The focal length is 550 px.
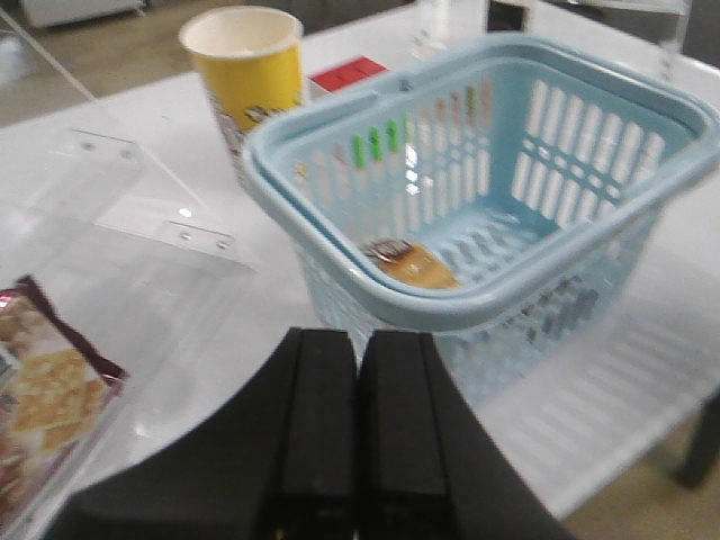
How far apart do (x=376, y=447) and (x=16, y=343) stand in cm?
38.6

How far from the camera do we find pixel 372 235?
538mm

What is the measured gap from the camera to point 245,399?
8.7 cm

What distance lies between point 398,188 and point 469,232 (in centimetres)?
10.3

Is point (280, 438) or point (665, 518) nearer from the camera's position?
point (280, 438)

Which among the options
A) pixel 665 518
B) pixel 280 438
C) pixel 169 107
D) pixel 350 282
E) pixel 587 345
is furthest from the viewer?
pixel 665 518

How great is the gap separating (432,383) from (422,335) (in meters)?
0.018

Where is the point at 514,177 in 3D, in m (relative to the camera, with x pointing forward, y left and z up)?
(0.574, -0.160, 0.070)

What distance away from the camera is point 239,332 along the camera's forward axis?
0.505 meters

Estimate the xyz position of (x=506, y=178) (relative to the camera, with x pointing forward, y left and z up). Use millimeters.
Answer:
(583, -154, 70)

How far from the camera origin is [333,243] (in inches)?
12.58

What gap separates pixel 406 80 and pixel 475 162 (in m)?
0.140

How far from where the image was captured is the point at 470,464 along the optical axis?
0.247 ft

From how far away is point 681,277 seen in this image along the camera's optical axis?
1.737 feet

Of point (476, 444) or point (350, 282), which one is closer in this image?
point (476, 444)

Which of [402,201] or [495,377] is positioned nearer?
[495,377]

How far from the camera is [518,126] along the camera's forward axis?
1.783 feet

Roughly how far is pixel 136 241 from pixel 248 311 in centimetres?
17.2

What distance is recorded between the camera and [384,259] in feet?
1.571

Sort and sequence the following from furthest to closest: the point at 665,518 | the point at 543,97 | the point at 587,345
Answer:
the point at 665,518 > the point at 543,97 > the point at 587,345

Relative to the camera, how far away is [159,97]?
0.832m

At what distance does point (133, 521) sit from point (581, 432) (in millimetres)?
424

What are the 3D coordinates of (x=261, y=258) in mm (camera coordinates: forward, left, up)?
(575, 104, -14)
